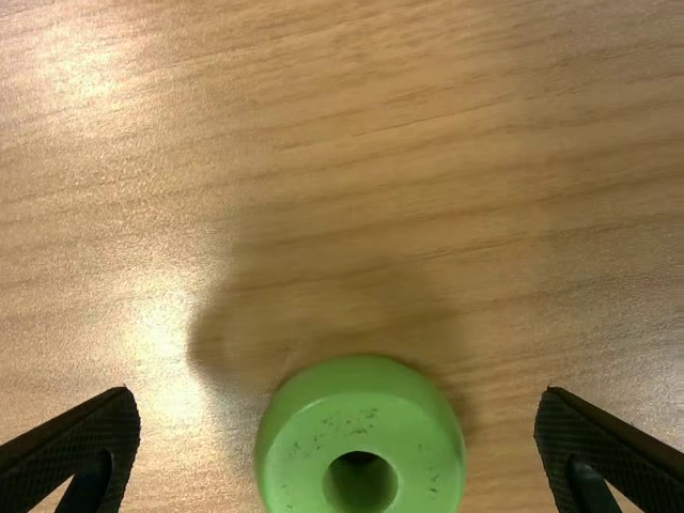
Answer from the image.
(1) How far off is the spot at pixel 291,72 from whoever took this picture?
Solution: The depth is 10.3 centimetres.
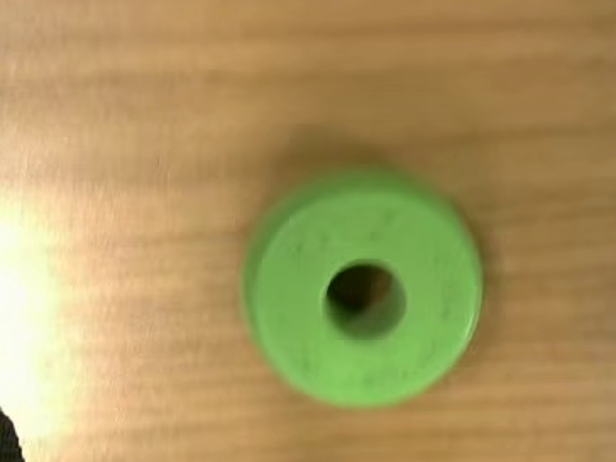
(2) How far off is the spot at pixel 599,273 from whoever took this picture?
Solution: The depth is 16.2 centimetres.
